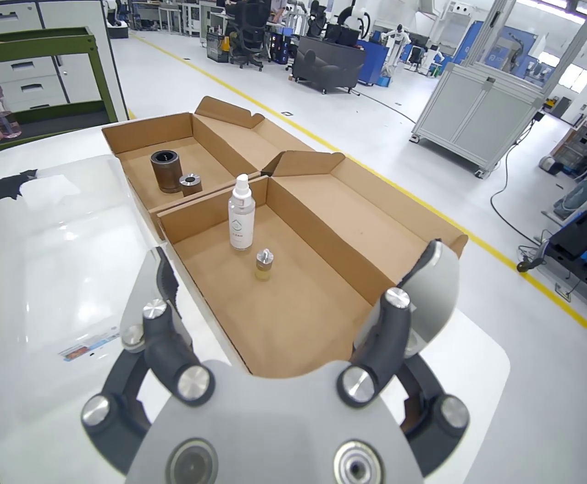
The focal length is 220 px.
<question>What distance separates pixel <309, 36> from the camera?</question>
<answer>126.6 inches</answer>
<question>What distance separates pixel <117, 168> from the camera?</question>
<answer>13.7 inches</answer>
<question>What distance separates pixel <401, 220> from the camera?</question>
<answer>18.8 inches</answer>
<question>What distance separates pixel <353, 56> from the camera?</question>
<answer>116.0 inches</answer>
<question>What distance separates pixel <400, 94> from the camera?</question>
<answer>152.6 inches</answer>
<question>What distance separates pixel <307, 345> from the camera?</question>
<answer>11.6 inches</answer>
